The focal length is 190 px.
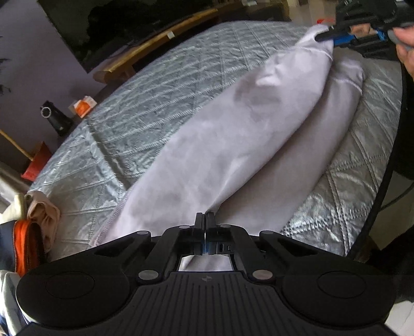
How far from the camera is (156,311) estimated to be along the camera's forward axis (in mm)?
44

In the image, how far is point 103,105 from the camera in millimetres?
480

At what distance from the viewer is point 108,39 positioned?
2.653 feet

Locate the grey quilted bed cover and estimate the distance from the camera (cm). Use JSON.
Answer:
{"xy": [161, 98], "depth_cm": 35.9}

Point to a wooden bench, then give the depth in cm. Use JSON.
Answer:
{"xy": [148, 46], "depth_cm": 85.4}

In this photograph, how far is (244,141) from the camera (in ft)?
0.606

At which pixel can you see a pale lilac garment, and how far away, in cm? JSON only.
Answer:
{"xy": [233, 144], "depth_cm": 18.7}

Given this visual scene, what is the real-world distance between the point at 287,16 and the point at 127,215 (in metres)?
2.179

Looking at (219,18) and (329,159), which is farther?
(219,18)

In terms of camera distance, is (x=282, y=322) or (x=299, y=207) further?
(x=299, y=207)

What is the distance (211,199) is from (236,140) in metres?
0.066

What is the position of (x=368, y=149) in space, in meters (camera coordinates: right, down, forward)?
(0.170, -0.025, 0.150)

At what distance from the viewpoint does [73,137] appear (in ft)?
1.502

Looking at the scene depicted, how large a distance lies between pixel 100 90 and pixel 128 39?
43.8 centimetres

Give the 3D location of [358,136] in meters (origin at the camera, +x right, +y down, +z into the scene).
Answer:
(0.168, -0.041, 0.162)

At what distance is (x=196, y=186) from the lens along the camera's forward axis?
0.576ft

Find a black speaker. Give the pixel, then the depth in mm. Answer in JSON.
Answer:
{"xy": [55, 119], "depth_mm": 862}

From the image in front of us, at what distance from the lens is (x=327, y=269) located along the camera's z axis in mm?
56

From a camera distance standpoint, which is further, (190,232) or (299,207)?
(299,207)

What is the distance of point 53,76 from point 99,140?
1100 millimetres

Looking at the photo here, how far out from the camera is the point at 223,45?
424 mm
